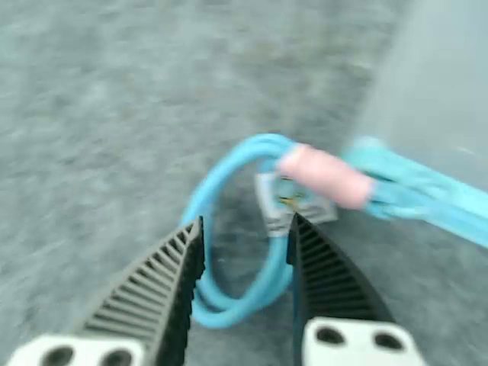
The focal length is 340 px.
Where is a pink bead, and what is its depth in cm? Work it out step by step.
Pixel: (314, 168)
Edges: (287, 153), (368, 198)
Size in pixels = √((368 - 287)² + (198 - 153)²) = 93 px
Real size ≈ 3.0 cm
Distance = focal length · real size / size in pixels = 340 · 3.0 / 93 = 11.0 cm
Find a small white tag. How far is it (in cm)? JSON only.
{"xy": [275, 190], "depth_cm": 14.2}
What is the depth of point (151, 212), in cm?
14.3
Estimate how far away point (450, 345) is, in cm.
13.2
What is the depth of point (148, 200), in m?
0.144
